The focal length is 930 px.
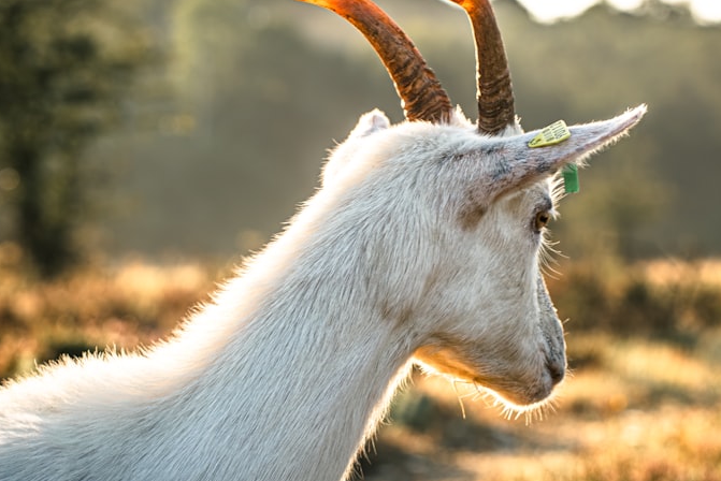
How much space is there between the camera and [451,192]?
7.31 feet

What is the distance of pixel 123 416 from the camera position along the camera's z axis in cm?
223

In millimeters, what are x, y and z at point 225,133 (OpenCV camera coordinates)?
(-8148, -6466, 56794)

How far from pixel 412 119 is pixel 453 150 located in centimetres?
27

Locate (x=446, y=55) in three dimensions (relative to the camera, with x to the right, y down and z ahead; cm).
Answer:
(485, -1045, 5206)

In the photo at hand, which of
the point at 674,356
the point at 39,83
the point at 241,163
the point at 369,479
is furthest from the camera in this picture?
the point at 241,163

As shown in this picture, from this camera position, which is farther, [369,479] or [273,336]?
[369,479]

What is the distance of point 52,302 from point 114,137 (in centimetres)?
3392

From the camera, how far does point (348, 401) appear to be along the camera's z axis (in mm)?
2183

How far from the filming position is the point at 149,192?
54078 mm

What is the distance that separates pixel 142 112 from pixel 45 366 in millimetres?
18475

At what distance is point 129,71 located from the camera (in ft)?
61.6

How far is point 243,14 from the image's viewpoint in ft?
180

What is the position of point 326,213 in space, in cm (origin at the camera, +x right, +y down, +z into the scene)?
(-8, -7, 229)

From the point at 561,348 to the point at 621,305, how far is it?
39.7 feet

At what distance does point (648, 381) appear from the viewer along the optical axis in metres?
10.9

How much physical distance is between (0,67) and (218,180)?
3799 centimetres

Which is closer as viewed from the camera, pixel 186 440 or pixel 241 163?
pixel 186 440

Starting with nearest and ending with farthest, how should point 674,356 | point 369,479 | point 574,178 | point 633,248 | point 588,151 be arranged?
1. point 588,151
2. point 574,178
3. point 369,479
4. point 674,356
5. point 633,248

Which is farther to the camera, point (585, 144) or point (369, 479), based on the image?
point (369, 479)

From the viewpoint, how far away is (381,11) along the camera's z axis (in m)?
2.37

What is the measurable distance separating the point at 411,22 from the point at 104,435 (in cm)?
5560

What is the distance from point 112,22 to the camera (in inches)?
780
